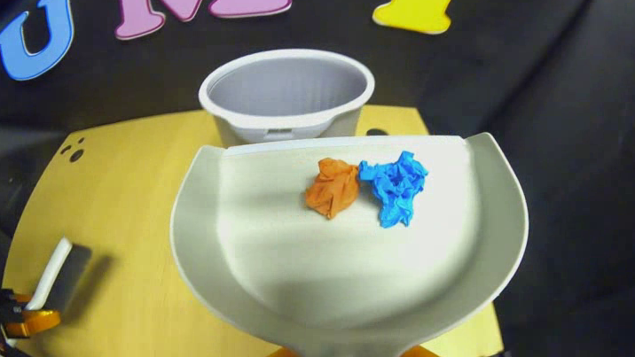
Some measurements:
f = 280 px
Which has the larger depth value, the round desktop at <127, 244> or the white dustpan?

the round desktop

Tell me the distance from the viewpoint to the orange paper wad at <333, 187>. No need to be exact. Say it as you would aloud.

eighteen centimetres

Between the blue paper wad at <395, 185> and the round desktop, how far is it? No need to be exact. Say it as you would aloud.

forty-six centimetres

